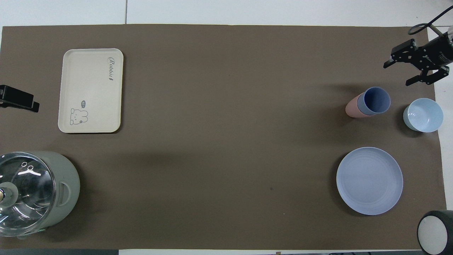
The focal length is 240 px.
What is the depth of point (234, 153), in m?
0.85
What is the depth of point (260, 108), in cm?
86.6
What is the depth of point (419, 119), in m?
0.85
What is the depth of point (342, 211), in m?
0.82
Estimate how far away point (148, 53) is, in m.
0.89
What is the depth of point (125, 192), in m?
0.83
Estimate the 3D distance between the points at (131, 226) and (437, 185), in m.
1.06
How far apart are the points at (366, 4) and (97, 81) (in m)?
1.04
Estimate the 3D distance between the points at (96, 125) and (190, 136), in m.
0.33
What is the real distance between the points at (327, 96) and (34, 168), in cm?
96.4
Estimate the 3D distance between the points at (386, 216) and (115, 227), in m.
0.92
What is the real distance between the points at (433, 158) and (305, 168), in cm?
44.9
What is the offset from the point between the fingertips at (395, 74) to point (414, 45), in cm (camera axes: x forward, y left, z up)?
-10.5, 2.3, 5.3
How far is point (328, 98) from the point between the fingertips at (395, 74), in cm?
20.8
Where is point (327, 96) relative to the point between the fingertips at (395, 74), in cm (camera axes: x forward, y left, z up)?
13.9, 14.9, -5.0
